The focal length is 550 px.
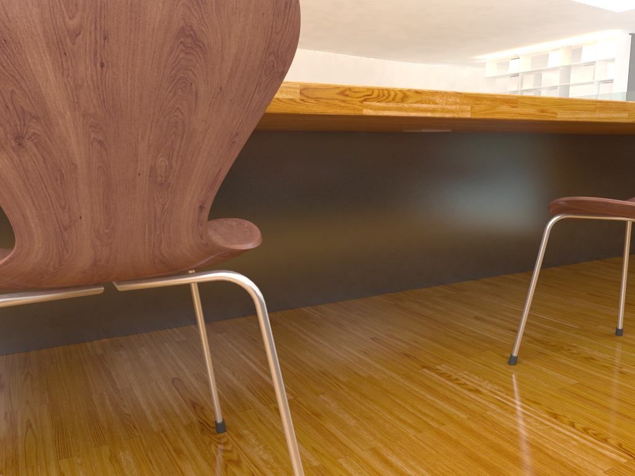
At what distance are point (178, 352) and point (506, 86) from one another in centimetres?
1364

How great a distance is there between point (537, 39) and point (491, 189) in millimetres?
8652

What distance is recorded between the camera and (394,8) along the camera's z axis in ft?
26.4

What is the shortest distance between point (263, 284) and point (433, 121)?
30.4 inches

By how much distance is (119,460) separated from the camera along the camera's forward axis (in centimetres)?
90

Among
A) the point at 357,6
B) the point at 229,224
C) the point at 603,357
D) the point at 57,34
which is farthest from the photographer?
the point at 357,6

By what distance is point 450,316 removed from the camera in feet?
5.45

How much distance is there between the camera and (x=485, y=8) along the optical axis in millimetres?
7795

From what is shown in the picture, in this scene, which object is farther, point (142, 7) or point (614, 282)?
point (614, 282)

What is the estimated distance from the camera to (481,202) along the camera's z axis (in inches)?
81.9

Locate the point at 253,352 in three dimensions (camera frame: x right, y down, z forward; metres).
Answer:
(-0.16, 0.29, 1.37)

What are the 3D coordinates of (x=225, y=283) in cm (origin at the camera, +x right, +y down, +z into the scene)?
(-27, 13, 163)

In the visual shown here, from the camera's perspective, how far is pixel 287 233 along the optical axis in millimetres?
1702

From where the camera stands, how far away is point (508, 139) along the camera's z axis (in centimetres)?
210

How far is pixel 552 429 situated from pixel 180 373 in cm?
78

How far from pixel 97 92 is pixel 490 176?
1.81m

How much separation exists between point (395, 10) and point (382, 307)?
7.40 m

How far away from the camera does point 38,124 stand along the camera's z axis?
482mm

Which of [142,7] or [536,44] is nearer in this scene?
[142,7]

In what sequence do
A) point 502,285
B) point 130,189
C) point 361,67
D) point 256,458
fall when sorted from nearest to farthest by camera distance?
point 130,189
point 256,458
point 502,285
point 361,67

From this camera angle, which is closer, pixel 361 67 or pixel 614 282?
pixel 614 282

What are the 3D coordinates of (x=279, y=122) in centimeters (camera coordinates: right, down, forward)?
(-8, -24, 114)

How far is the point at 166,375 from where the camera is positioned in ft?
4.06
